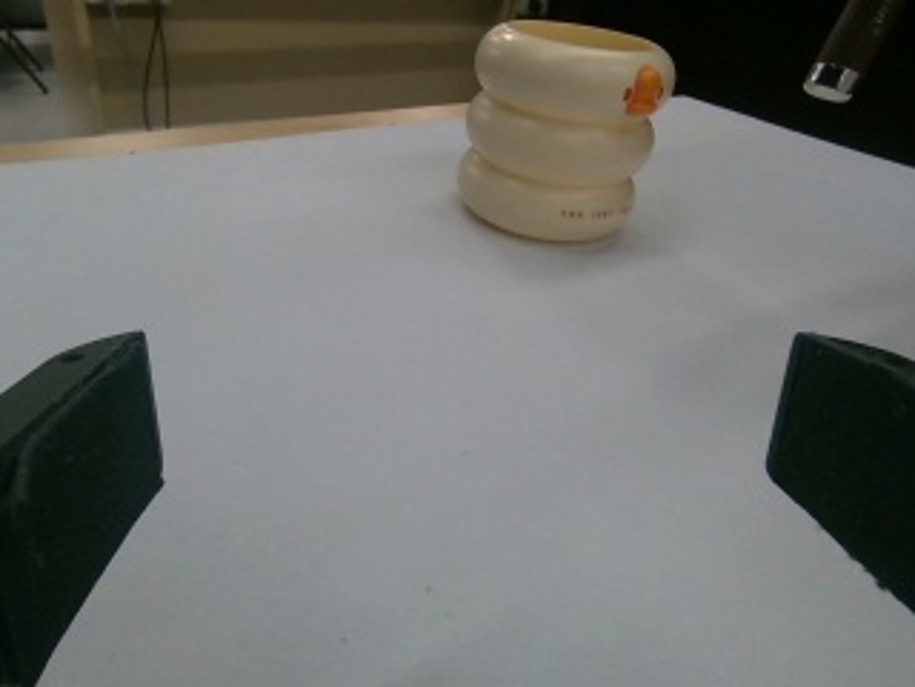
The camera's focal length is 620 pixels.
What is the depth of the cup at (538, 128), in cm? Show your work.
Actual size ~ 9.6 cm
Edges: (466, 118), (650, 145)
Apparent size = sqrt((650 - 466)**2 + (145 - 118)**2) = 186 px
Distance = focal length * actual size / apparent size = 620 * 9.6 / 186 = 32.0 cm
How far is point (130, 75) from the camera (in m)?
1.381
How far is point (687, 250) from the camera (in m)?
0.349
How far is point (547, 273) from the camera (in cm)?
31.0
